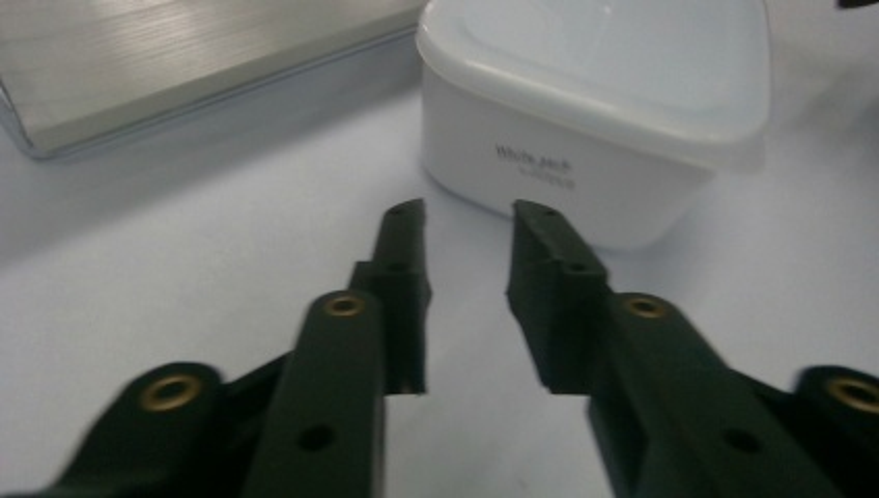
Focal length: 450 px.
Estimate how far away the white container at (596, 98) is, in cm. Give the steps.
True size ≈ 10.5 cm
Opposite edges: (423, 124), (763, 124)
Size in pixels = 763 - 423 = 340 px
Distance from the camera = focal length * true size / size in pixels = 450 * 10.5 / 340 = 13.9 cm
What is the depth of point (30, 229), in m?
0.160
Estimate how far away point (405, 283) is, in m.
0.082
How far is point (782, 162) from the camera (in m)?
0.222
